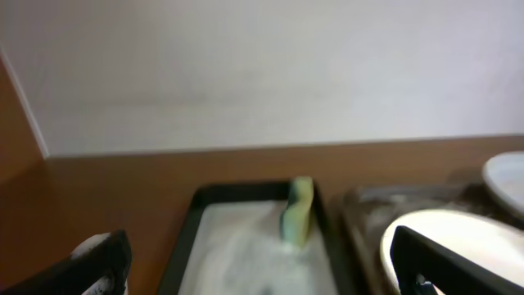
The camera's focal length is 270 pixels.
> teleop check: sideways distance from claw to the dark tray at column 214, row 193 in m? Digits only. Count left as positive.
+0.079
> teleop check: sideways distance from claw to the sponge in m? Digits only. Positive means left.
-0.039
